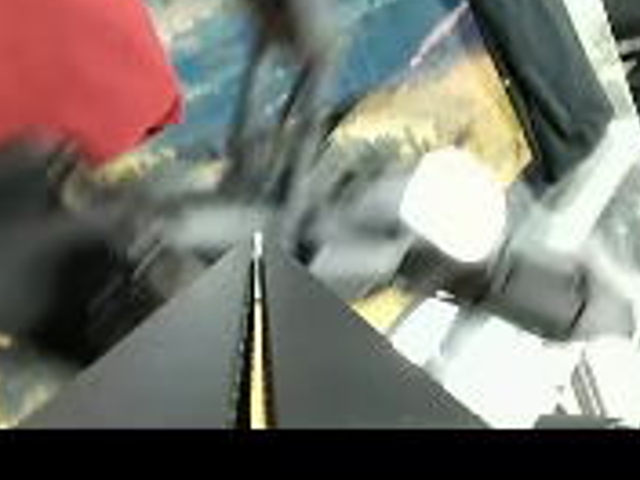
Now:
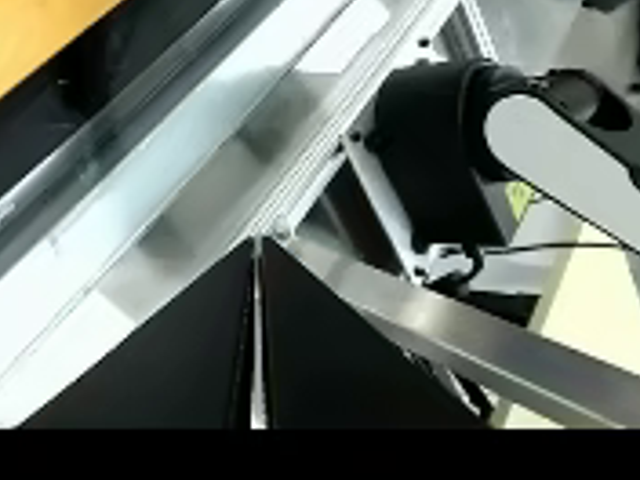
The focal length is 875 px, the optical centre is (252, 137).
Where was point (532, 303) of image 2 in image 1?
out of view
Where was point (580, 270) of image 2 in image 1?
out of view
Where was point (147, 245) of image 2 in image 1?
out of view
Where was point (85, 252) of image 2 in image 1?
out of view
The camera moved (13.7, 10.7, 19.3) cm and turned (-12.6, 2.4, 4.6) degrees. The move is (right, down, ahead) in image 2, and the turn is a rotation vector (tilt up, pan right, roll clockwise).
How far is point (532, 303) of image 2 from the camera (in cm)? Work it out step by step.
Same point in image 1: out of view, so can't triangulate
Estimated depth ≈ 90.5 cm
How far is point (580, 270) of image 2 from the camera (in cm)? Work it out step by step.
Same point in image 1: out of view, so can't triangulate
Estimated depth ≈ 92.3 cm
